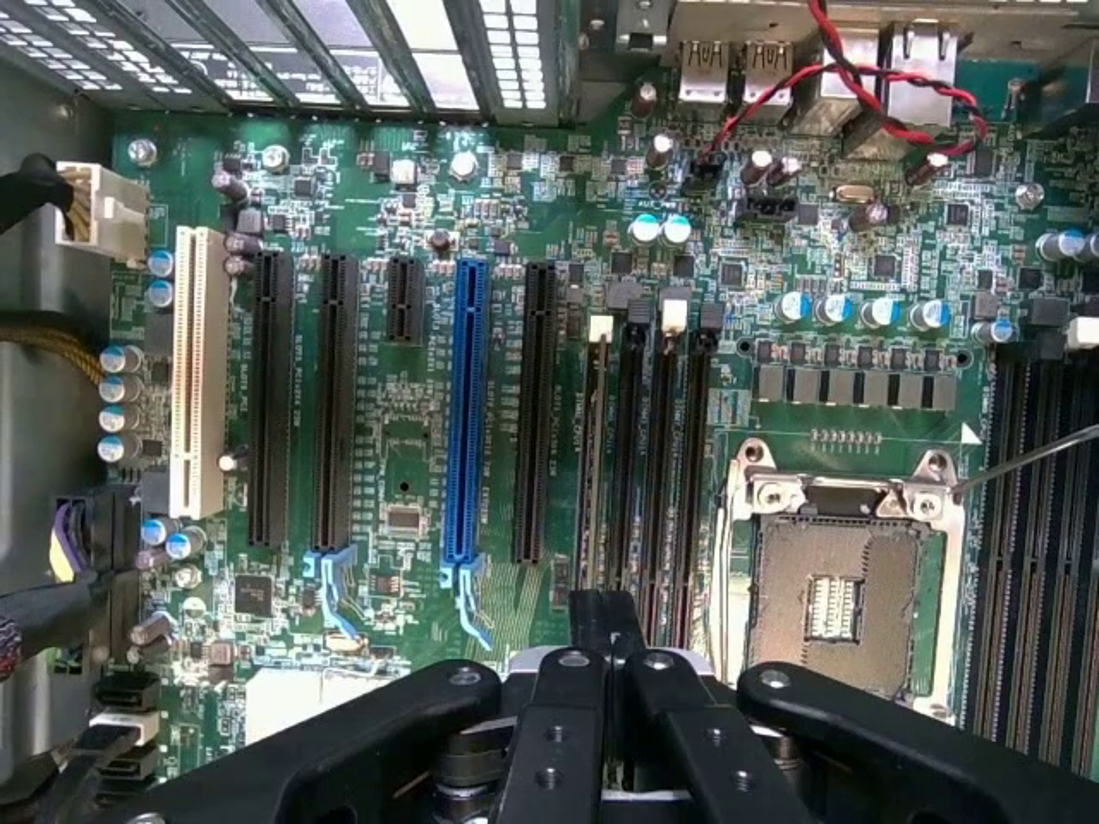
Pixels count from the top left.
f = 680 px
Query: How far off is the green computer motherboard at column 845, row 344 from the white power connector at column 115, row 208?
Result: 0.217 m
